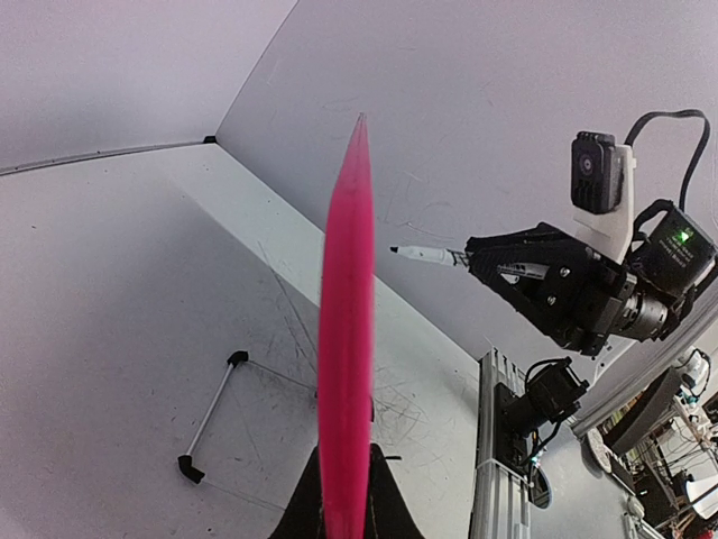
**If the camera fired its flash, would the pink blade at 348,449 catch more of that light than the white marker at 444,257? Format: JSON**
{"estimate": "yes"}

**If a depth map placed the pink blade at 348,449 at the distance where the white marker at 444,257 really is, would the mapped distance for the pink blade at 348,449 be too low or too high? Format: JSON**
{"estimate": "too high"}

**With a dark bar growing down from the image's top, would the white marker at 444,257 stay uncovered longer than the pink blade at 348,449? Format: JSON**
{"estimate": "no"}

